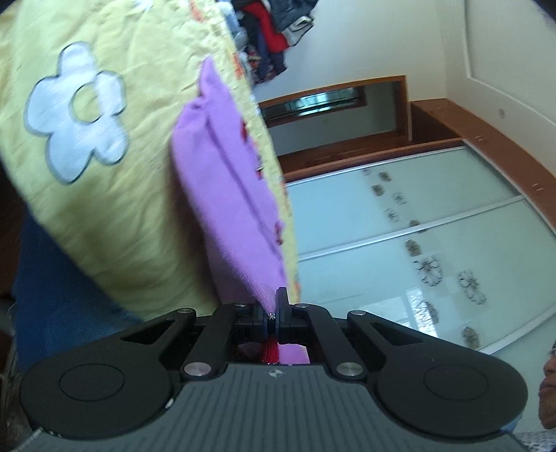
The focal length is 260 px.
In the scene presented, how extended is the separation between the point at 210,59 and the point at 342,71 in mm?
2499

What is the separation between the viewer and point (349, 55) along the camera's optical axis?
2177mm

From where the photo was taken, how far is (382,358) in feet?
0.210

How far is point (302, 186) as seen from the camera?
190.4 centimetres

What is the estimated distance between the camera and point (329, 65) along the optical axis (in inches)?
89.23

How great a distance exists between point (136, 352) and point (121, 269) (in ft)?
0.543

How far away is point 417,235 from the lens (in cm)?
124.6

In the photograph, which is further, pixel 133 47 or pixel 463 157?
pixel 463 157

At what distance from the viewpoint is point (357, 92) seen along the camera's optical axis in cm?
282.9

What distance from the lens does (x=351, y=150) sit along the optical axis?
2.929 meters

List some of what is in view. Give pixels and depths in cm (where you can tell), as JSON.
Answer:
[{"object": "yellow bedspread", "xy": [104, 223], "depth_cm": 16.9}, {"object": "small purple garment", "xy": [229, 194]}]

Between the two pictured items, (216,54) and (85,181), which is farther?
(216,54)

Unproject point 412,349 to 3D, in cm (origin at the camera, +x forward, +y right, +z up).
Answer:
(6.3, 4.1, -3.4)

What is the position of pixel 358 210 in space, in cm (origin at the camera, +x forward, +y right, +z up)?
(153.5, 51.7, 13.5)

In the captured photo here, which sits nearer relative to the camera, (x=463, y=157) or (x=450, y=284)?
(x=450, y=284)

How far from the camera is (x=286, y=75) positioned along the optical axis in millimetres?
2347

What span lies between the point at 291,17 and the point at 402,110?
1.832 m

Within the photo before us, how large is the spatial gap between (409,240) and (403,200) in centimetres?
35.8
